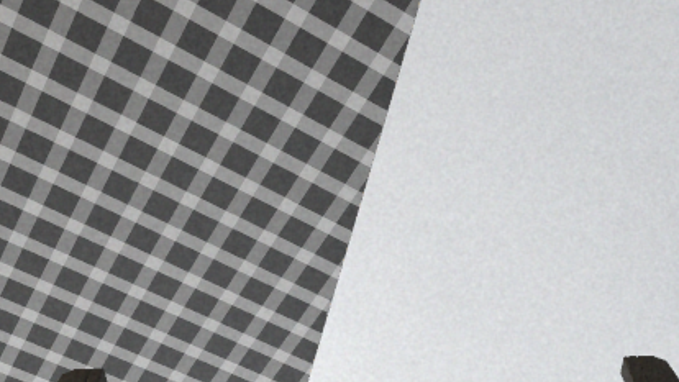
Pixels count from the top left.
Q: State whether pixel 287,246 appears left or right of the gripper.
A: Relative to the end effector, pixel 287,246 falls on the left.
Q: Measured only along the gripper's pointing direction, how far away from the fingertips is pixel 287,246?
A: The forward offset of pixel 287,246 from the gripper's fingertips along the approach axis is 15.9 cm.
